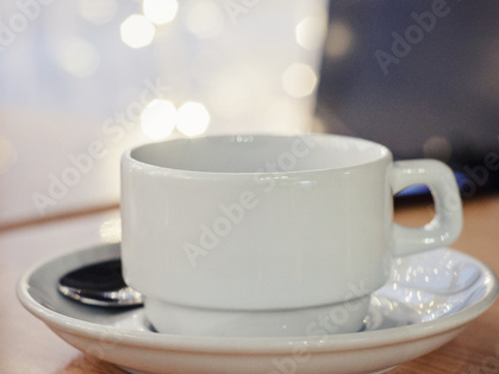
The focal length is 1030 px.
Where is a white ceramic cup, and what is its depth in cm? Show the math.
Pixel: (269, 230)
Edges: (122, 244), (460, 213)
Span in pixels = √((460 - 122)² + (244 - 213)²) = 339 px
Actual span ≈ 10.9 cm
Depth = focal length × actual span / span in pixels = 1030 × 10.9 / 339 = 33.1 cm
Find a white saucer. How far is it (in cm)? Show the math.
Pixel: (275, 362)
Edges: (36, 316), (490, 305)
Span in pixels = √((490 - 36)² + (316 - 305)²) = 454 px
Actual span ≈ 13.8 cm
Depth = focal length × actual span / span in pixels = 1030 × 13.8 / 454 = 31.3 cm
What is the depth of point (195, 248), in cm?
32.5
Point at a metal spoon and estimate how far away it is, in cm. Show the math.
Pixel: (100, 286)
Edges: (60, 279), (141, 294)
Span in pixels = √((141 - 60)² + (294 - 279)²) = 82 px
Actual span ≈ 3.2 cm
Depth = focal length × actual span / span in pixels = 1030 × 3.2 / 82 = 40.2 cm
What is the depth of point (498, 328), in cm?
37.5
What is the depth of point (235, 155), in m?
0.405
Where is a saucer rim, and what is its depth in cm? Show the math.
Pixel: (253, 343)
Edges: (20, 300), (488, 307)
Span in pixels = √((488 - 20)² + (307 - 300)²) = 468 px
Actual span ≈ 13.7 cm
Depth = focal length × actual span / span in pixels = 1030 × 13.7 / 468 = 30.2 cm
